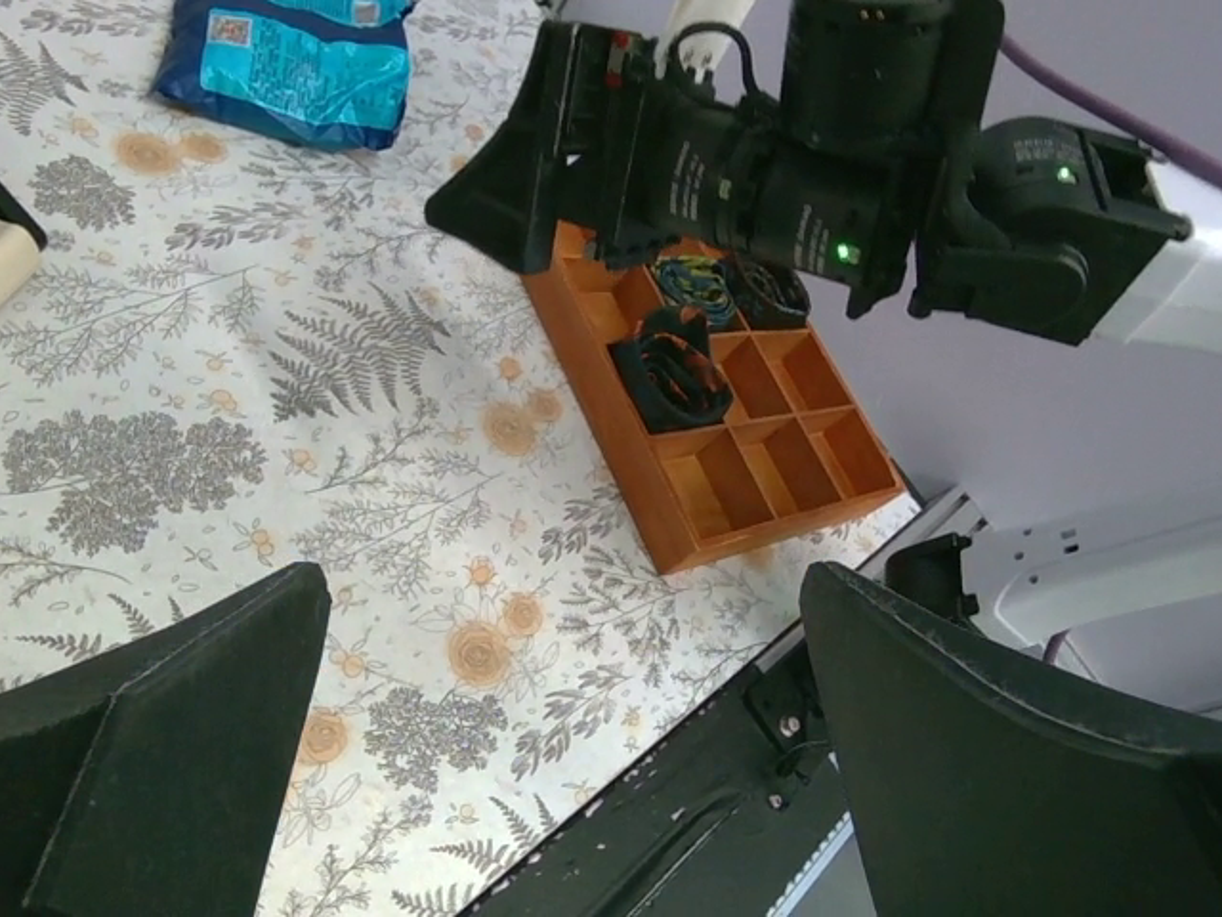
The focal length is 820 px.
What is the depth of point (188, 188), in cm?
56.5
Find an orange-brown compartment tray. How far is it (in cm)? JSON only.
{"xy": [758, 478], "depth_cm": 64.1}
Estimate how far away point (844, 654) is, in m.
0.13
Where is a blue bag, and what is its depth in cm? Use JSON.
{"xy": [293, 75], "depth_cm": 61.6}
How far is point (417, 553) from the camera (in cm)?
51.4
